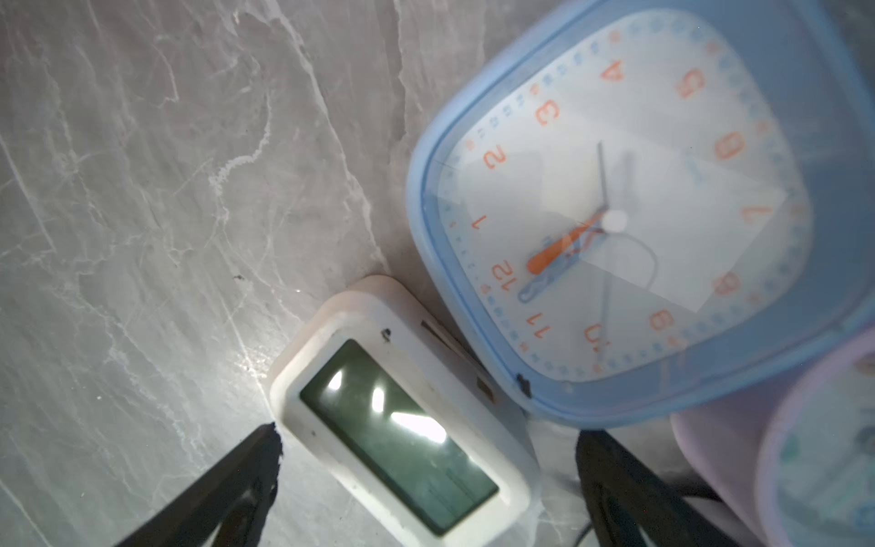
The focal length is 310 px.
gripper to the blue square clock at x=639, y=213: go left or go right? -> right
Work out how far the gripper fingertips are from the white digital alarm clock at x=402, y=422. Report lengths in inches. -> approx. 0.4 inches
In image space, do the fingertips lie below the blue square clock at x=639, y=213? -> yes
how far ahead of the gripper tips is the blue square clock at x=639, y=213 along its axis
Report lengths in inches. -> approx. 0.5 inches
